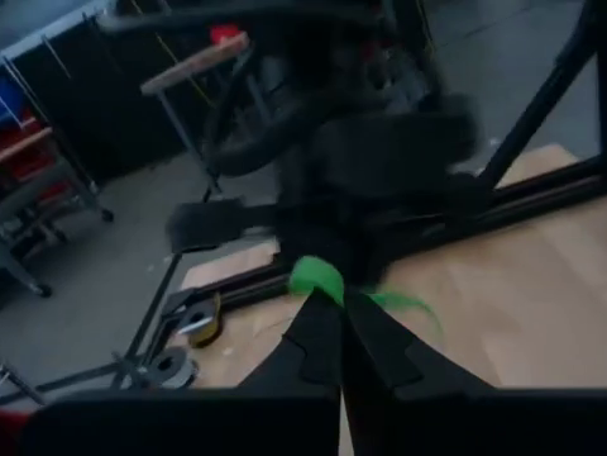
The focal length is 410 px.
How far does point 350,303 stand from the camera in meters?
0.093

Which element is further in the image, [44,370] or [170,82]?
[170,82]

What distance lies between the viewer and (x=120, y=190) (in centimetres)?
495.2

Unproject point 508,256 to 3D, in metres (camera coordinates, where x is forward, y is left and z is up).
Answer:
(0.533, -0.270, -0.037)

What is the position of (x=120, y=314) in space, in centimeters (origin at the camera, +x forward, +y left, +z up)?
(246.2, 110.3, -52.3)

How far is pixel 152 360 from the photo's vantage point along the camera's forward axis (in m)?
0.635

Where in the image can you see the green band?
(311,272)

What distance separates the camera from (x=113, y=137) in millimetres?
4632

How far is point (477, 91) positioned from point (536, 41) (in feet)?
3.115

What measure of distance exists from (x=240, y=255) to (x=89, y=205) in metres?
3.854

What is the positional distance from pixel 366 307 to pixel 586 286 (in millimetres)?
471

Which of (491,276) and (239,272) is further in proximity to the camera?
(239,272)

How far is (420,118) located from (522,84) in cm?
309.1

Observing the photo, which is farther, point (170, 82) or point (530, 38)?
point (530, 38)

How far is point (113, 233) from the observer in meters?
3.774

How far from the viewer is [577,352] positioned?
0.392 m

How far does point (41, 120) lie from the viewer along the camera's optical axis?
4222 mm

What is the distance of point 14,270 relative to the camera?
3131 millimetres
